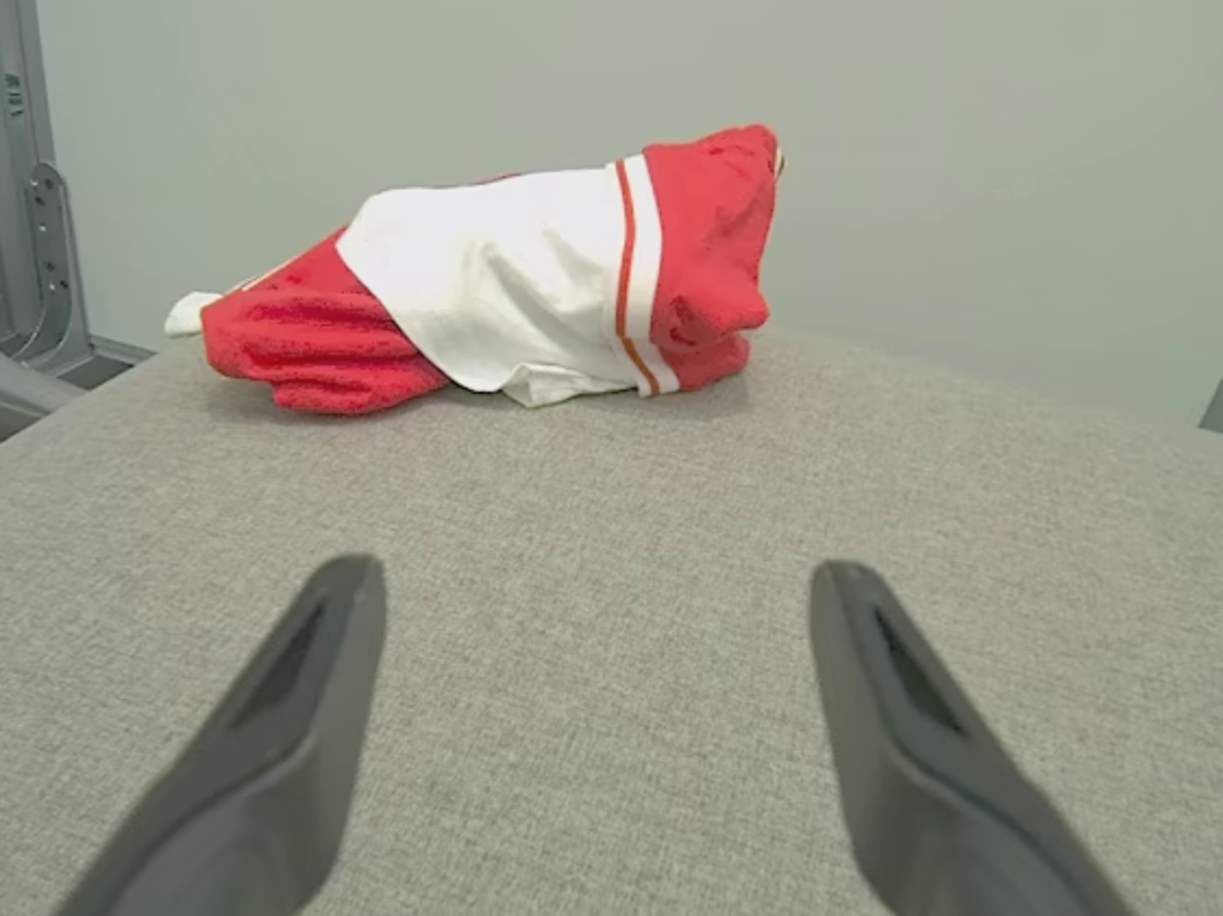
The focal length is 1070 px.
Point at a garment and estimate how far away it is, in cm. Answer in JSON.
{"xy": [547, 290], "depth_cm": 37.4}
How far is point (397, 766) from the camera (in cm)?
24.6
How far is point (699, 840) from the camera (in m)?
0.235
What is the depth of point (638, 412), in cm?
39.2
